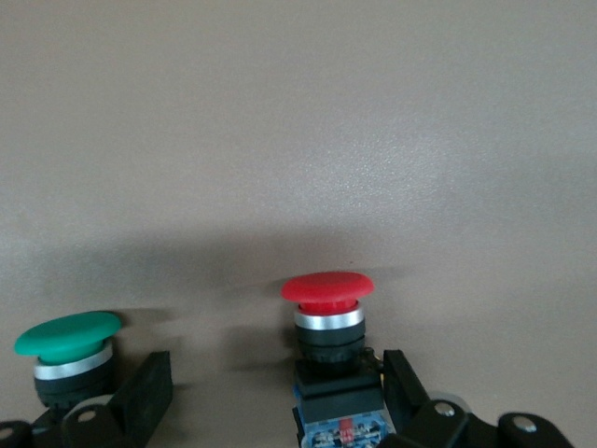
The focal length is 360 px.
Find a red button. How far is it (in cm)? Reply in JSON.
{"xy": [327, 290], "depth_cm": 15.0}
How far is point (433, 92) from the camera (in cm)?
17.1
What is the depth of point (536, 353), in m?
0.173
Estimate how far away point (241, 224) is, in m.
0.173
